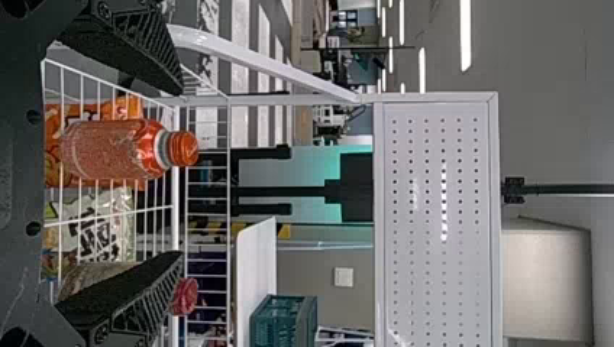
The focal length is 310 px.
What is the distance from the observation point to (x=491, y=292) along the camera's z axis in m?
0.483

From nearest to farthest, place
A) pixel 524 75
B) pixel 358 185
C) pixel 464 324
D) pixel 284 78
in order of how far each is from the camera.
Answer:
pixel 284 78, pixel 464 324, pixel 358 185, pixel 524 75

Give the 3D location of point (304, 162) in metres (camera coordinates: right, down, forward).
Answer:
(-0.017, -0.070, 2.294)

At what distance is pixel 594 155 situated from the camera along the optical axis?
1.963 meters

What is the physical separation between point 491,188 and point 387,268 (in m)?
0.205

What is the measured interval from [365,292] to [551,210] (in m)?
1.460

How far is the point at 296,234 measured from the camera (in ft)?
7.256

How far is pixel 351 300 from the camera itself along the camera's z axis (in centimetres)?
212.9

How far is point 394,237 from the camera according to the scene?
1.628 ft

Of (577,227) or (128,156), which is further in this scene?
(577,227)

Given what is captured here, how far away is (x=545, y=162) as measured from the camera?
234.8cm

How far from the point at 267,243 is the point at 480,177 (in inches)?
47.95

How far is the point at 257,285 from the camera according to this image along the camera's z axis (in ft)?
4.593

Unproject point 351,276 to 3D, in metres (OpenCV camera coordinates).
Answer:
(0.298, 0.711, 2.123)

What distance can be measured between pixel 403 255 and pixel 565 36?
2693 millimetres

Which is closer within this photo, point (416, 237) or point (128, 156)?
point (128, 156)

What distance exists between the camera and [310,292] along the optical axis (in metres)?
2.169

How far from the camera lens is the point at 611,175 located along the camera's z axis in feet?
6.053

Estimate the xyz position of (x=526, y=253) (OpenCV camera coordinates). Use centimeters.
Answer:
(138.9, 51.8, 196.7)

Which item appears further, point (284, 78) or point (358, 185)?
point (358, 185)

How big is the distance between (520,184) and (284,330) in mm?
1152

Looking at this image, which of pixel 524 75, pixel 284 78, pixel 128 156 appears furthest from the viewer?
pixel 524 75

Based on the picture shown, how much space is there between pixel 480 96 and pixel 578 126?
2.241 metres
